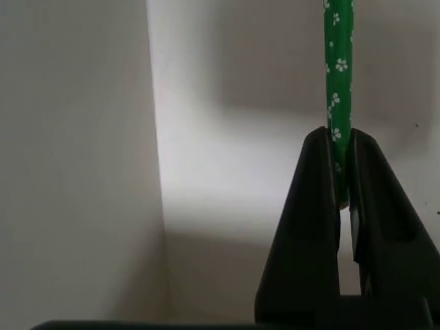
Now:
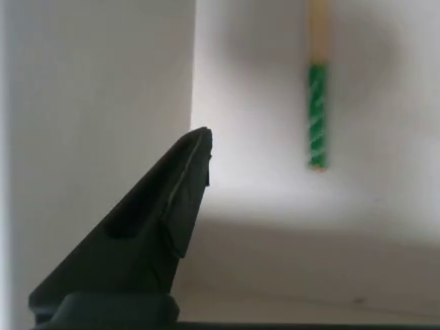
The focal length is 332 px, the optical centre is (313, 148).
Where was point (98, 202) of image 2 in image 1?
out of view
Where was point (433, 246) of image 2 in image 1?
out of view
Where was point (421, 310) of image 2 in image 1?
out of view
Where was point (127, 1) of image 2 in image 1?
out of view
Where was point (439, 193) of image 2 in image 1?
out of view
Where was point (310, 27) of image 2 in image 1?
out of view
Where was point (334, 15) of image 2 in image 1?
out of view
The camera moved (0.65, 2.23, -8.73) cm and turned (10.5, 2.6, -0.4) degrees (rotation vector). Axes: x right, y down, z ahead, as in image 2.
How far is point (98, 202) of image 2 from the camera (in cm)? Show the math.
Same point in image 1: out of view, so can't triangulate
Estimated depth ~ 14.8 cm
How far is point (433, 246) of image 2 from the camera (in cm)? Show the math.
Same point in image 1: out of view, so can't triangulate
Estimated depth ~ 25.0 cm
